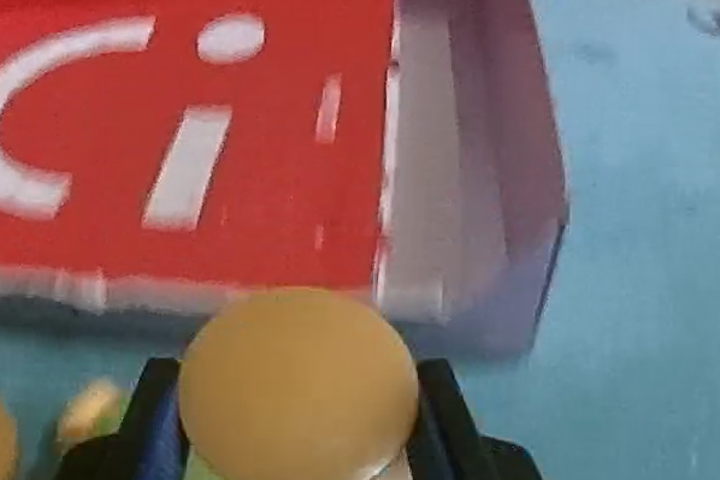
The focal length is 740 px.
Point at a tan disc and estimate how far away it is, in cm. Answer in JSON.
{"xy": [295, 381], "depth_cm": 11.1}
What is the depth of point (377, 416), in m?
0.11
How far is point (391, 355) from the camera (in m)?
0.11
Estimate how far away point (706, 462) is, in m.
0.18
